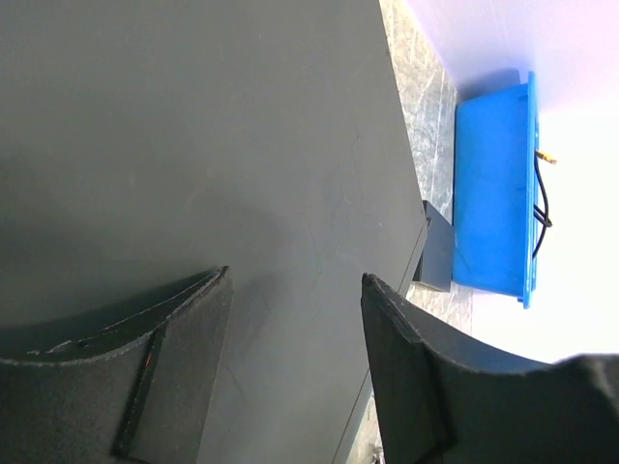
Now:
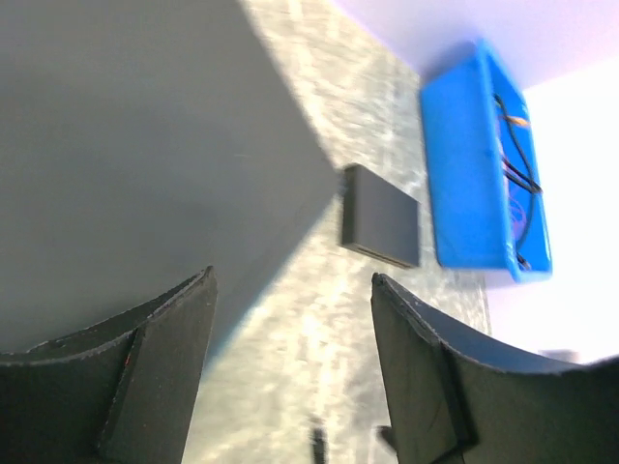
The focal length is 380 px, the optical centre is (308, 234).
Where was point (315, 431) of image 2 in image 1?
[376, 456]
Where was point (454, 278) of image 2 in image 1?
[457, 290]
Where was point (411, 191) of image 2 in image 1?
[444, 213]
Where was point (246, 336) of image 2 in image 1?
hidden
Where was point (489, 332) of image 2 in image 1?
[470, 333]
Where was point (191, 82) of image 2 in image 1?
[362, 155]
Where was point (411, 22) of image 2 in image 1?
[475, 46]
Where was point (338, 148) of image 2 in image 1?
hidden
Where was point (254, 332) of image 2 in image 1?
hidden
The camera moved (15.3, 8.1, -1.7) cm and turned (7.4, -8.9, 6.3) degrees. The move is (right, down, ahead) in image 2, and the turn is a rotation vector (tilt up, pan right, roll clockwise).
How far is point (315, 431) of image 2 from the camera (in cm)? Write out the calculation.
Match in image 1: (376, 456)
Lens distortion: small
Without the rotation = (376, 456) rotated by (-7.4, 8.9, -6.3) degrees = (480, 527)
Disparity in x = 480 - 315 = 165 px
Pixels from centre = 480 - 308 = 172 px
Depth = (focal length * move right - pixels from centre * move ahead) / disparity = (380 * 15.3 - 172 * (-1.7)) / 165 = (5814 - (-292.4)) / 165 = 6106.4 / 165 = 37.0 cm
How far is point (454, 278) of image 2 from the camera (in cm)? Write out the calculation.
Match in image 1: (457, 290)
Lens distortion: small
Without the rotation = (457, 290) rotated by (-7.4, 8.9, -6.3) degrees = (544, 326)
Disparity in x = 544 - 454 = 90 px
Pixels from centre = 544 - 308 = 236 px
Depth = (focal length * move right - pixels from centre * move ahead) / disparity = (380 * 15.3 - 236 * (-1.7)) / 90 = (5814 - (-401.2)) / 90 = 6215.2 / 90 = 69.1 cm
